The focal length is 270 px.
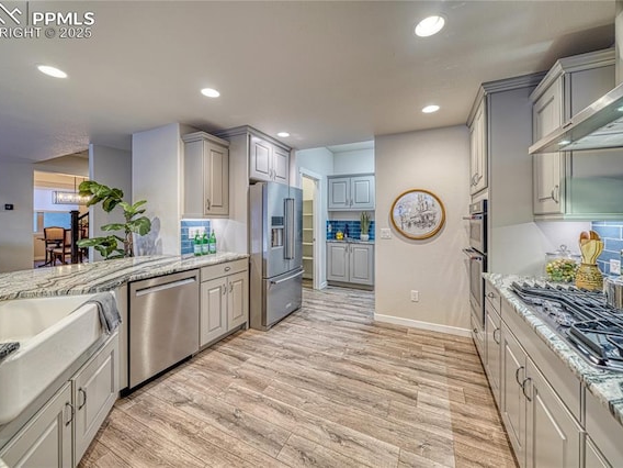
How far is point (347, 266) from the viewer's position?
5.32 metres

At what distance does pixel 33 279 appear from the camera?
184 cm

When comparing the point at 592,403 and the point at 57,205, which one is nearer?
the point at 592,403

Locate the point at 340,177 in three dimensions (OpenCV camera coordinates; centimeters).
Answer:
(59, -115, 548)

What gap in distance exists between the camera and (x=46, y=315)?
1.58 meters

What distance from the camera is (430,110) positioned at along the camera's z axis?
8.80ft

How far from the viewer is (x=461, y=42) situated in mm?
1692

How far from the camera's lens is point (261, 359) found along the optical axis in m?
2.56

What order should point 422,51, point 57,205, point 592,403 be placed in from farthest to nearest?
point 57,205, point 422,51, point 592,403

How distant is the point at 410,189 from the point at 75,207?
1085 cm

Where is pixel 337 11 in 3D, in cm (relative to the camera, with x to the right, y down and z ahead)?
(14, -118, 143)

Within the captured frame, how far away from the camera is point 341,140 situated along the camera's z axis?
3.71 m

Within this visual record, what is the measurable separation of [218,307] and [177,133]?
2.01 meters

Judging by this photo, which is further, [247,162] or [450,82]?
[247,162]

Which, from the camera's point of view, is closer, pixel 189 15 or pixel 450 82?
pixel 189 15

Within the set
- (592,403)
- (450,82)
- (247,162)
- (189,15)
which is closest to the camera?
(592,403)

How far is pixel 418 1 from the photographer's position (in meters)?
1.38

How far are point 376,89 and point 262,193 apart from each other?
64.8 inches

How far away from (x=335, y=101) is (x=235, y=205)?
1713 millimetres

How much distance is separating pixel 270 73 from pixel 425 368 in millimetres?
2769

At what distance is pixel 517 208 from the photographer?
6.98 feet

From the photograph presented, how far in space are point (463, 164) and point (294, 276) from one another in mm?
2513

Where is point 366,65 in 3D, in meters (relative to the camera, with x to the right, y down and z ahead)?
(0.39, -1.20, 1.93)
